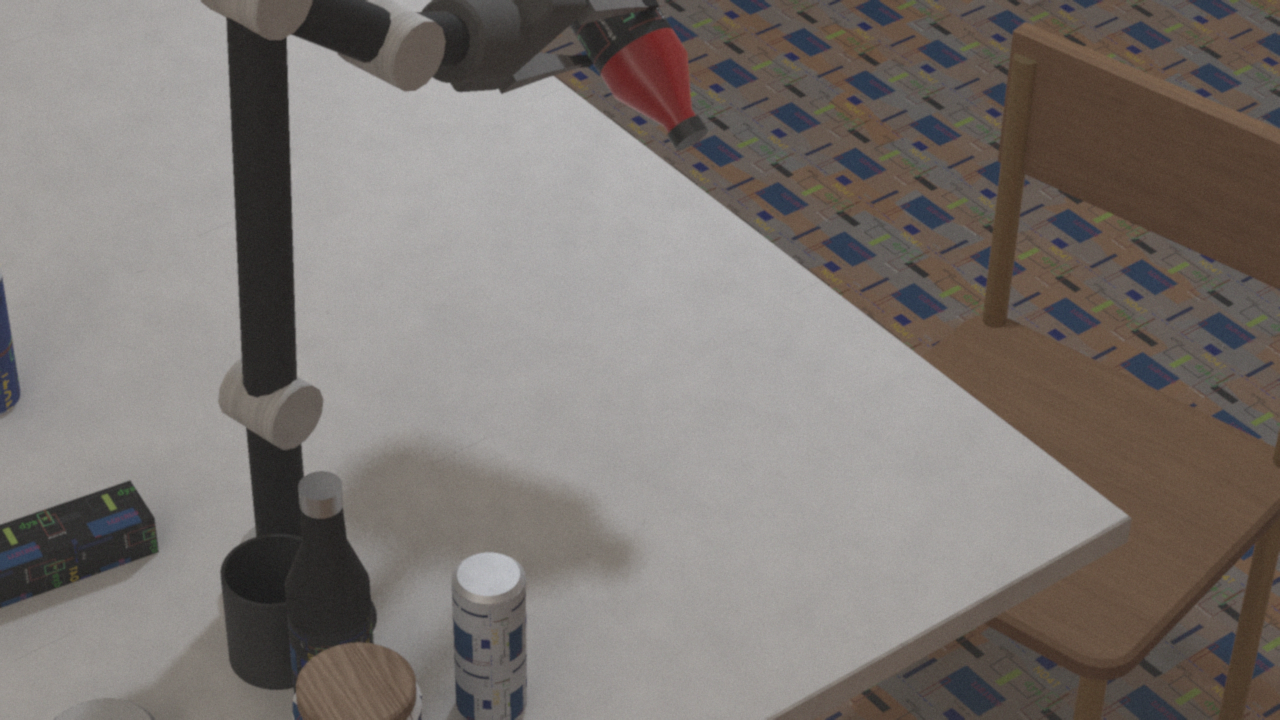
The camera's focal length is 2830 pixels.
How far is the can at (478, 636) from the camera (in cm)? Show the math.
Physical span ≈ 5.2 cm
Endpoints: (453, 637), (526, 636)
Apparent span = √((526 − 453)² + (637 − 636)²) = 73 px
Depth = focal length × physical span / apparent span = 2830 × 5.2 / 73 = 201.6 cm
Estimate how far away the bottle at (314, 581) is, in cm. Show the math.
Physical span ≈ 5.8 cm
Endpoints: (285, 584), (368, 577)
Apparent span = √((368 − 285)² + (584 − 577)²) = 83 px
Depth = focal length × physical span / apparent span = 2830 × 5.8 / 83 = 197.8 cm
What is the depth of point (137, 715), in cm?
203.9
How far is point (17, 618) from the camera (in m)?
2.163
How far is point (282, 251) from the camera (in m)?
1.992
